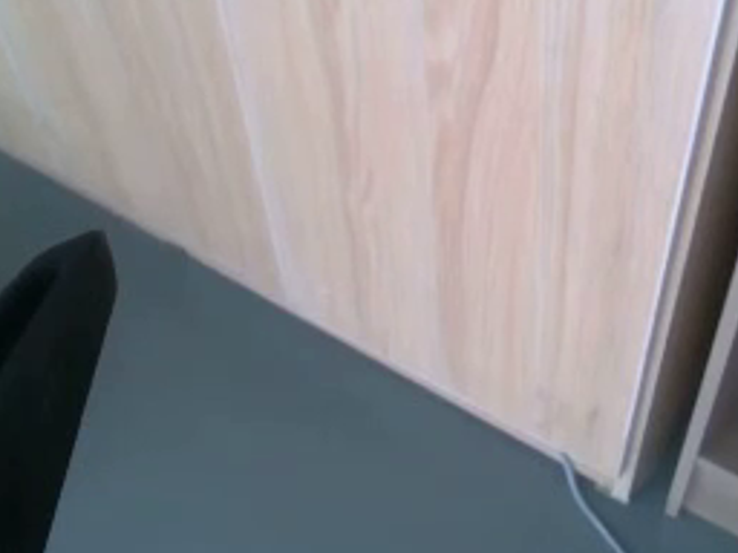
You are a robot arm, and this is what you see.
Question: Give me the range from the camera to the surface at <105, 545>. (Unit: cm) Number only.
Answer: 100.4

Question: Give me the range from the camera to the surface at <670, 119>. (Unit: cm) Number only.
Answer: 63.1

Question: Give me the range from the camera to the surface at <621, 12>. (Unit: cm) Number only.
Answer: 59.7

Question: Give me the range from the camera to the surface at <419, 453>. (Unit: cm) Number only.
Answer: 106.1

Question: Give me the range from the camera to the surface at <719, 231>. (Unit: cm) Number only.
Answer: 74.3

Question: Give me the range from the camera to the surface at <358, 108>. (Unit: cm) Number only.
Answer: 79.7

